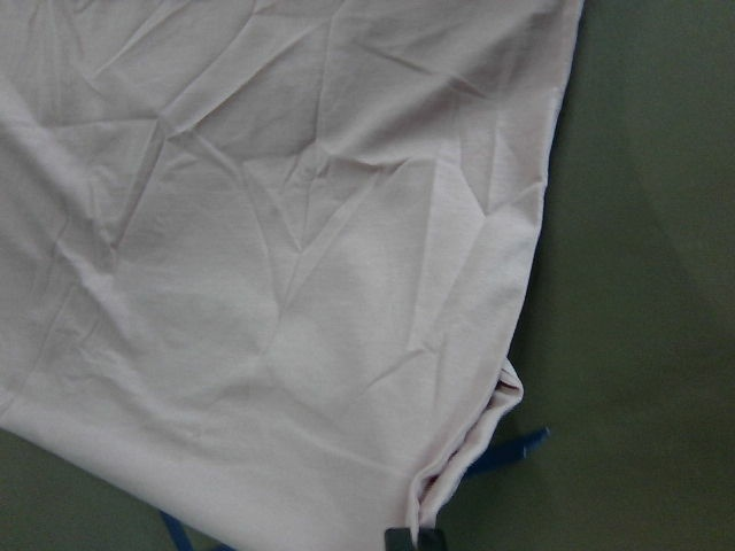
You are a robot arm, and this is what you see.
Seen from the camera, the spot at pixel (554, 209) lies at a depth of 24 centimetres.
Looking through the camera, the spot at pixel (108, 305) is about 30 centimetres away.
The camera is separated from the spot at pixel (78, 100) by 29 centimetres.
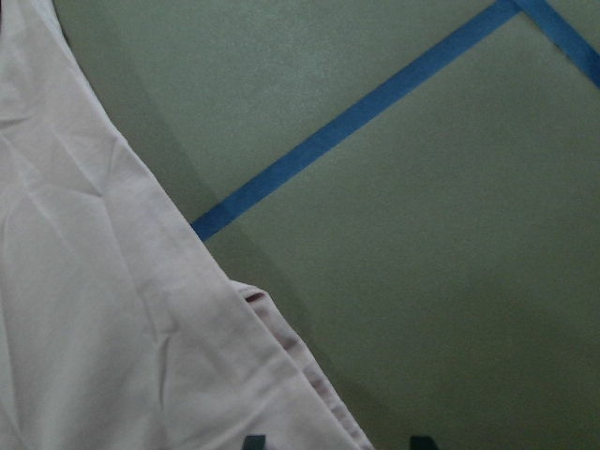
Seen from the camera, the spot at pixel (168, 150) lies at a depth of 19 centimetres.
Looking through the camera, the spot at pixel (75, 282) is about 18 centimetres away.
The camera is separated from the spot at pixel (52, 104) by 20 centimetres.
